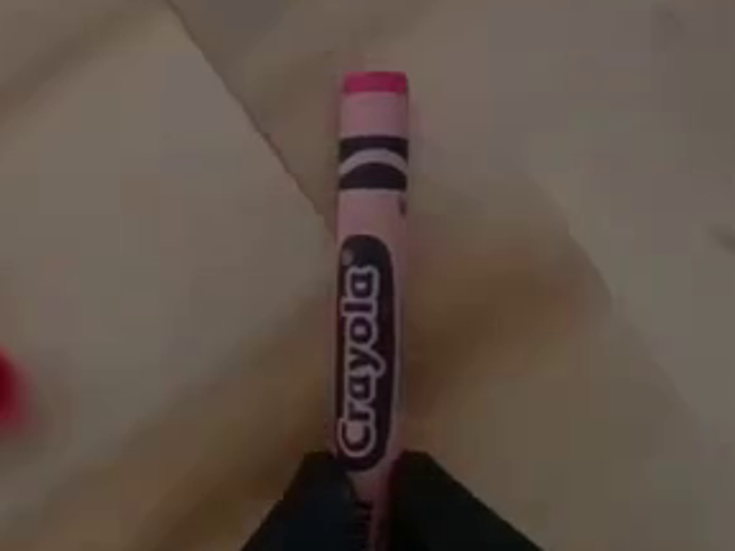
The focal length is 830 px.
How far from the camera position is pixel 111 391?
0.108 metres

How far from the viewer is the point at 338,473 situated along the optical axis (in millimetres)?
96

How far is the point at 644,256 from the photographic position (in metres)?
0.117

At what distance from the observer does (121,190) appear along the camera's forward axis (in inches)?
4.25

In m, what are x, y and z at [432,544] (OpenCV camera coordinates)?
(0.006, 0.025, 0.076)

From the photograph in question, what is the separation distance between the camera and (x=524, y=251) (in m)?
0.115

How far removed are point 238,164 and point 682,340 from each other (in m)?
0.066

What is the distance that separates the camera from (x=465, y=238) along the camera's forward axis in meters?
0.114

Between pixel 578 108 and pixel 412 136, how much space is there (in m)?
0.023

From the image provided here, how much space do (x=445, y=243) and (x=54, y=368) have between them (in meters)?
0.055

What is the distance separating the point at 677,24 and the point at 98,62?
77 millimetres

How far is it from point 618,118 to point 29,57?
78 millimetres

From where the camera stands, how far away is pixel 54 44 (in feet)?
0.350

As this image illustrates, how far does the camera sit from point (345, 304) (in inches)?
4.11

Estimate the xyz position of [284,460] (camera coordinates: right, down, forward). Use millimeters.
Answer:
(-12, 25, 112)

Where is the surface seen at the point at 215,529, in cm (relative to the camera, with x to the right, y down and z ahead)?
(-2.1, 3.5, 11.0)

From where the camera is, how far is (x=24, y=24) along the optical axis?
10.6cm

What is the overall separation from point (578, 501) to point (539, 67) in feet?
0.195
